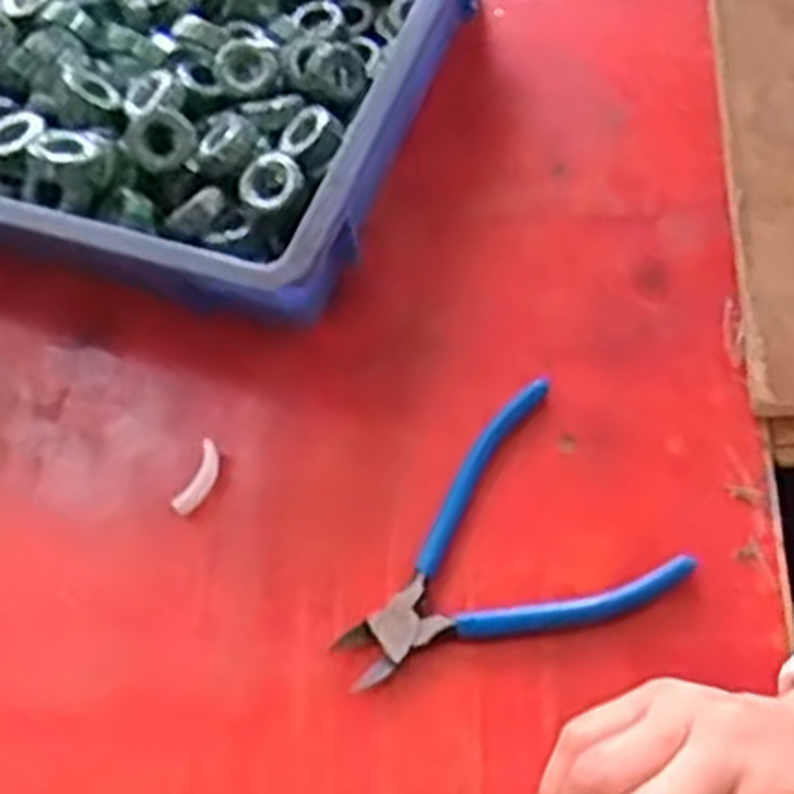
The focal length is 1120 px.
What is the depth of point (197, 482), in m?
0.515
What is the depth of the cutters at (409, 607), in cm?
49.4
